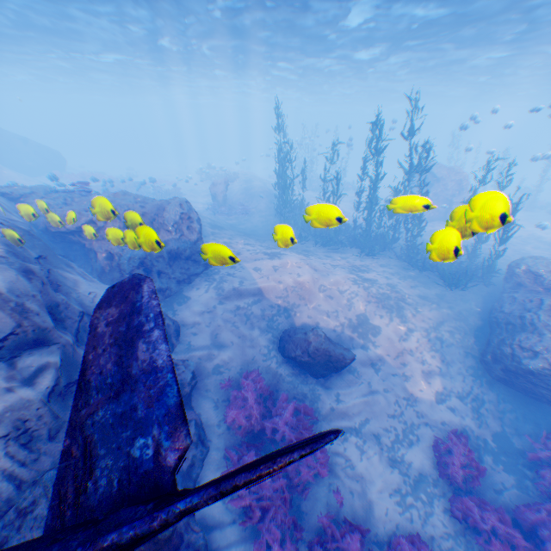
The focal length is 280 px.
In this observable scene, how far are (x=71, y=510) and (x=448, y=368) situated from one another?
11118mm

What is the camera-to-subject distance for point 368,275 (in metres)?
13.7

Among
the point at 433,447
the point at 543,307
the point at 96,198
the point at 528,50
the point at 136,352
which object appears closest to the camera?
the point at 136,352

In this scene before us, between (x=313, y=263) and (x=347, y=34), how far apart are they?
57.8 feet

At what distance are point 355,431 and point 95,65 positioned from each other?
141 ft

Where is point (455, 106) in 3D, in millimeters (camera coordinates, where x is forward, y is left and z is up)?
(54781, -35693, 33639)

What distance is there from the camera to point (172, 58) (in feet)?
87.9

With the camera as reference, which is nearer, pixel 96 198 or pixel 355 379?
pixel 96 198

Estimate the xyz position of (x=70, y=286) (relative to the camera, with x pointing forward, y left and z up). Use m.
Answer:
(7.55, 5.63, -0.30)

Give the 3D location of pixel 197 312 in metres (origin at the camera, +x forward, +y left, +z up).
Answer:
(10.38, 2.93, -1.41)

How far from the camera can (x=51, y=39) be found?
22391 millimetres

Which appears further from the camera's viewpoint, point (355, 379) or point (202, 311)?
point (202, 311)

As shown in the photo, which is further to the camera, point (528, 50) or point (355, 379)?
point (528, 50)

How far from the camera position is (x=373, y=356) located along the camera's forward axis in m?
10.1

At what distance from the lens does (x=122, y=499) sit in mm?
2414

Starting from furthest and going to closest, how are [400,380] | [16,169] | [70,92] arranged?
[70,92], [16,169], [400,380]

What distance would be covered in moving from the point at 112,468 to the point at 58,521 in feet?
2.16

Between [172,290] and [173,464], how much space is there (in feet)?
29.8

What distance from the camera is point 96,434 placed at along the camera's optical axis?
2.79 m

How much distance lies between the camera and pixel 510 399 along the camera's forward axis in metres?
9.42

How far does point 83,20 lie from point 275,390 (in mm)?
26084

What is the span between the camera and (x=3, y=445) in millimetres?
4570

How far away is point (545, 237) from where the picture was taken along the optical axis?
824 inches
